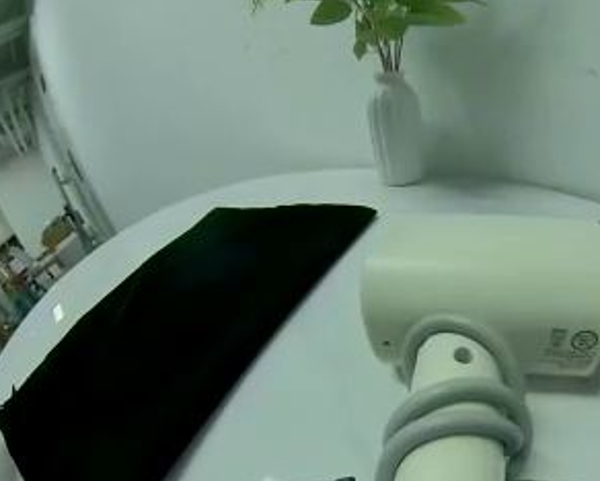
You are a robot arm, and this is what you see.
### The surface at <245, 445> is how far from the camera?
145 mm

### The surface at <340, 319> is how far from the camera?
201 mm

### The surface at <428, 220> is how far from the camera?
126 mm

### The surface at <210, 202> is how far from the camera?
577 mm

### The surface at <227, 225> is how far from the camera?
398 mm

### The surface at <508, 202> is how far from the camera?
269 mm

